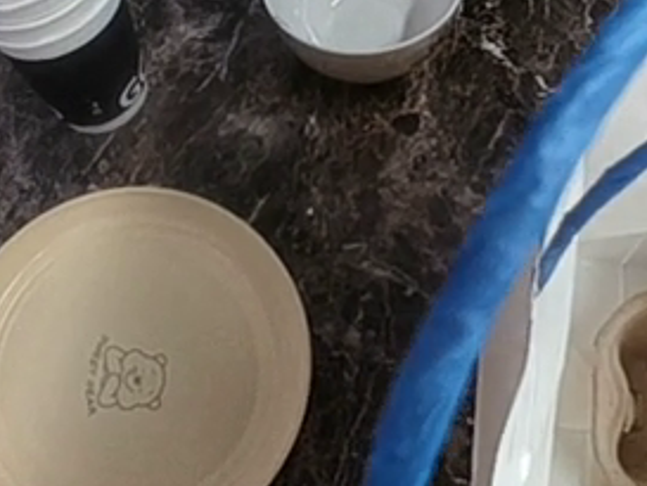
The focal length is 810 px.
Q: Of the point at (1, 65) and the point at (167, 288), which sits deeper in the scene?
A: The point at (1, 65) is farther.
Q: Of the point at (285, 337) and the point at (468, 74), which sits deeper in the scene?
A: The point at (468, 74) is farther.
Q: please estimate depth for the point at (465, 98)
Give it in mm. Roughly is fine.
A: It's about 477 millimeters away.
Q: camera to the point at (124, 62) distance pls
Give it in mm. Roughly is fine.
A: Around 446 millimeters.
Q: How far is the point at (468, 74) located from the point at (1, 65)? Give it in mm. Roughly is fine.
A: Around 315 millimeters, point to point.
Q: The point at (167, 288) is how far from the point at (285, 337)? Give it in mm. Roughly is fine.
A: 74 millimeters or so.
Q: How far does the point at (465, 98) sit from the point at (323, 20)? Give it in mm. Roughly is fine.
A: Approximately 100 millimeters.
Q: Give me the depth of the point at (323, 20). Give it in mm. Roughly is fine.
A: The camera is 487 millimeters from the point at (323, 20).
